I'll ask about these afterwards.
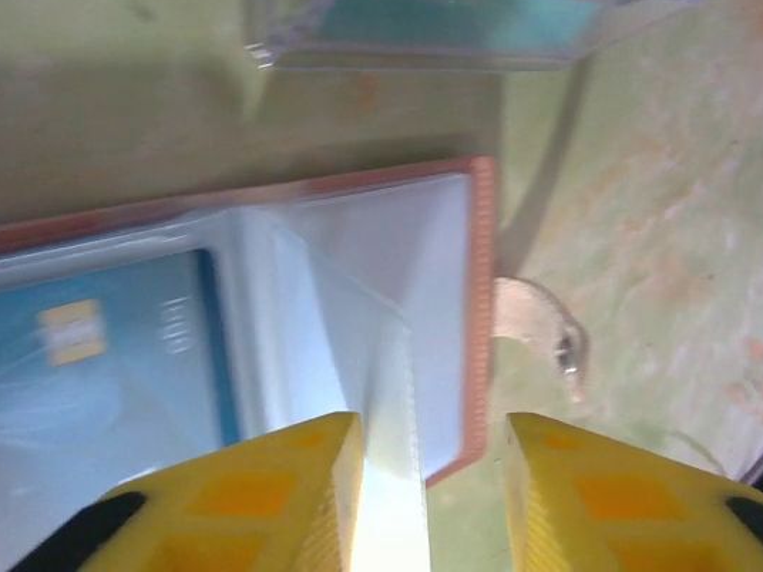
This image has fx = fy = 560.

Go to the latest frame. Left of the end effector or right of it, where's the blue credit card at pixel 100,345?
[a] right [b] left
b
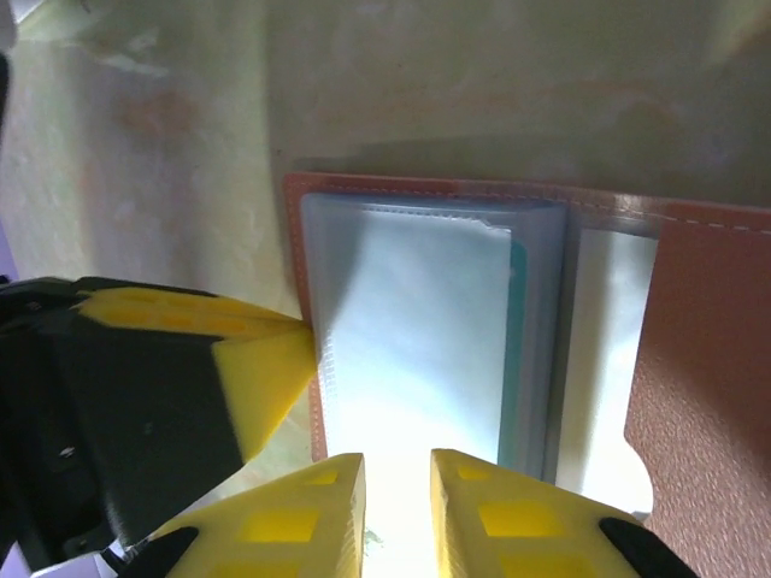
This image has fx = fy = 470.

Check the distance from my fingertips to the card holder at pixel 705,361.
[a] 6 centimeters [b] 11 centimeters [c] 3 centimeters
a
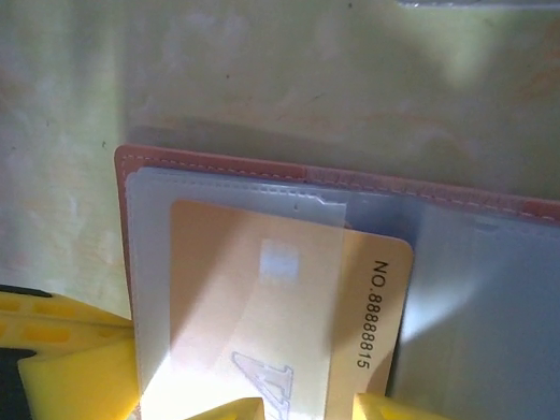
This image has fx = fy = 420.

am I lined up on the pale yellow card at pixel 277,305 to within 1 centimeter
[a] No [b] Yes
a
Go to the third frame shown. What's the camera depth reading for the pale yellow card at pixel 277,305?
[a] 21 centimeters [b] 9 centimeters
b
